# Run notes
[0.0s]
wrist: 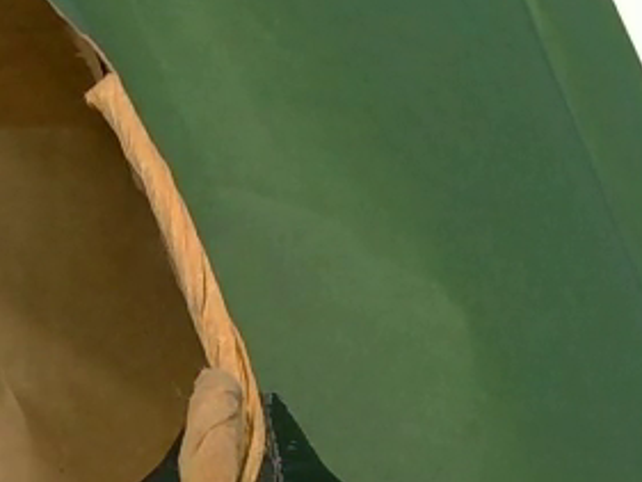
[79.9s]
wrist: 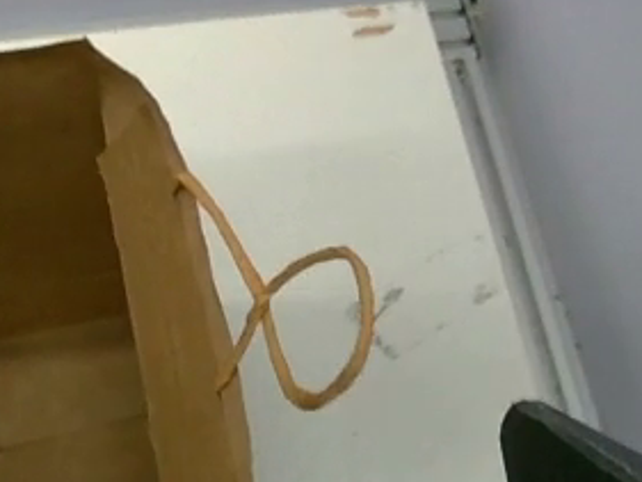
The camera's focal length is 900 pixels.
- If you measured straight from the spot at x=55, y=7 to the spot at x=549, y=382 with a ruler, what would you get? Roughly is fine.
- approximately 44 centimeters
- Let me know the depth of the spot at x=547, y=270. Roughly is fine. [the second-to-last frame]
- approximately 38 centimeters
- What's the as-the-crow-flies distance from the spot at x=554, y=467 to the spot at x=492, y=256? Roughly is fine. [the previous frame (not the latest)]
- approximately 8 centimeters
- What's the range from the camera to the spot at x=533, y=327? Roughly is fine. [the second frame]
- approximately 59 centimeters
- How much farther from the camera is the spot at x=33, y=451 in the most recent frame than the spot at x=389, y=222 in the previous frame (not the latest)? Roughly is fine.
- 14 centimeters
